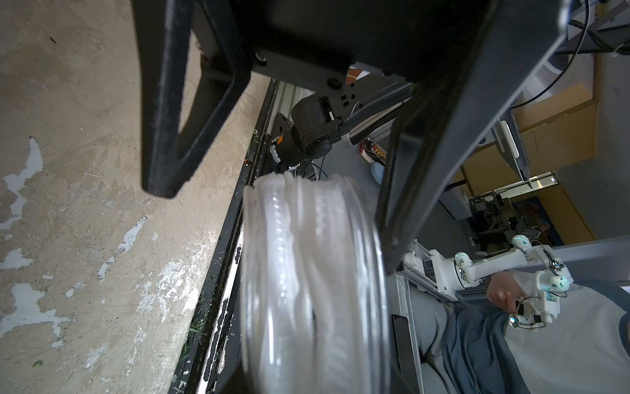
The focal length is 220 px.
Does point (514, 277) appear closer to the camera than point (470, 317) in this picture?
yes

Kindly provide the distance between point (53, 351) and point (470, 317). Reply in plain English.
roughly 99.0 cm

Point (470, 348) or point (153, 31), farther from camera? Reply in plain English.
Point (470, 348) is the farther one.

Does point (53, 351) sit beyond the 10 cm mark from the camera?
yes

Measure how far point (153, 31) and point (470, 348) are from each other. Reply in plain English.
98.2 cm or so.

Using depth, how far is point (125, 187) from point (514, 277)? Reply in plain English.
I get 90.7 cm.

